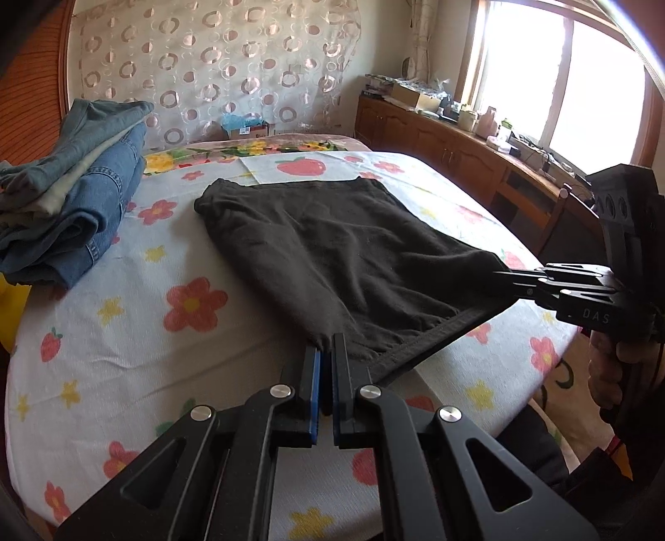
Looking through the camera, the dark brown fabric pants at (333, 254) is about 20.2 cm away.
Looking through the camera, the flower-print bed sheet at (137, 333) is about 16.0 cm away.
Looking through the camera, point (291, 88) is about 165.8 cm away.
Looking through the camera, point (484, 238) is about 31.3 cm away.
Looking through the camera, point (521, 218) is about 129.1 cm away.
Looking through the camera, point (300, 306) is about 15.3 cm away.
